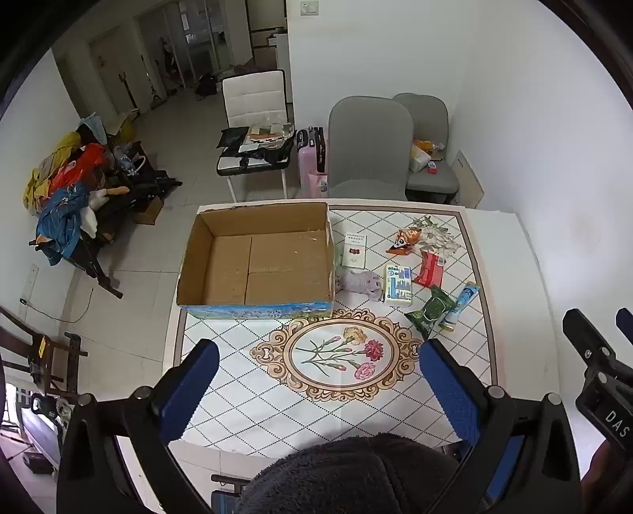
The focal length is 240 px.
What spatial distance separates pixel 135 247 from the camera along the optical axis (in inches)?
60.60

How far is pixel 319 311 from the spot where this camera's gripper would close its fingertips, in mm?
370

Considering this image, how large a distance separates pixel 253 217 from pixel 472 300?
631mm

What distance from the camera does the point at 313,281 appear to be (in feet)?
1.94

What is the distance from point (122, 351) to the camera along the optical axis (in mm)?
1169

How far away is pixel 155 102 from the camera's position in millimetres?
2927

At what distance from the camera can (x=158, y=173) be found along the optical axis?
63.56 inches

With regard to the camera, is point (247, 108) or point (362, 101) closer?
point (362, 101)

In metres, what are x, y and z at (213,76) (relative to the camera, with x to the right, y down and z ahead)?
(-1.703, -3.124, 2.719)

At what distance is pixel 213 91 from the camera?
9.189 ft

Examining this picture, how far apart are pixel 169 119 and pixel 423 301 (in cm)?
391.2

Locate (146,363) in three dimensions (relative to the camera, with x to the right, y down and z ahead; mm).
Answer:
(-1078, 589, 1151)

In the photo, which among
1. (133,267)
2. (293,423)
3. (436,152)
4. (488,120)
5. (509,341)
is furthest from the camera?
(133,267)

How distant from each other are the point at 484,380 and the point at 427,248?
0.40 metres

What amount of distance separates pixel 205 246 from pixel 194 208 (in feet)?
4.40

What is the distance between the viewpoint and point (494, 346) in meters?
0.50

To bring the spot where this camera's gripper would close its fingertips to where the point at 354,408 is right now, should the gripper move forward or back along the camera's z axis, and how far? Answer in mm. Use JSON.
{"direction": "forward", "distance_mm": 331}

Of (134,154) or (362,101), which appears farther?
(134,154)

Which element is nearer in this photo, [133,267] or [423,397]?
[423,397]

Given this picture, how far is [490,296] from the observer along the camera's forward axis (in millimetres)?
567

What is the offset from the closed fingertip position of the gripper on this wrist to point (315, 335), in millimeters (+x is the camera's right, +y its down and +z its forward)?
(-6, 116, 409)

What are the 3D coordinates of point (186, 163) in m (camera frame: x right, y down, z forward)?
(-1.317, -1.056, 1.986)

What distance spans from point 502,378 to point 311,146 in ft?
4.39

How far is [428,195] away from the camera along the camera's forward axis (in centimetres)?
134.7

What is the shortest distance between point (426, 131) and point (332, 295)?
132.0cm

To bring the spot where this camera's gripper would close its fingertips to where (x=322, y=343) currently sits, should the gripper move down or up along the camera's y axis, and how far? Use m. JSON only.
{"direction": "down", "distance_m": 0.133}

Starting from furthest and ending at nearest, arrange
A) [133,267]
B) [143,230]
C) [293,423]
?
[143,230], [133,267], [293,423]
